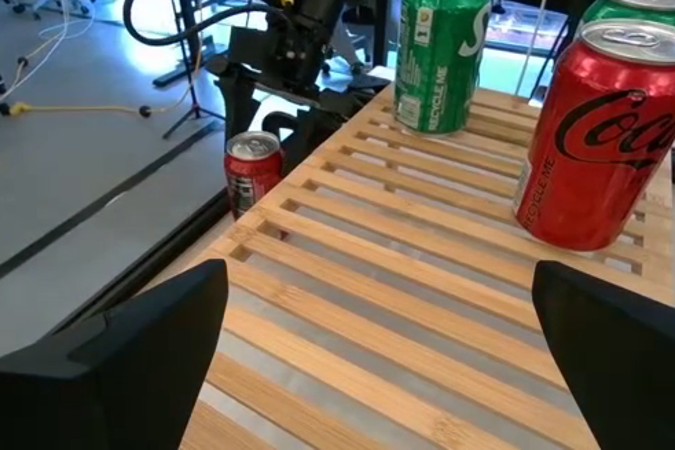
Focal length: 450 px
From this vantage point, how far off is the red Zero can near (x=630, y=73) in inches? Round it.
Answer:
8
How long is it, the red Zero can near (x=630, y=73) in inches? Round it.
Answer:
5
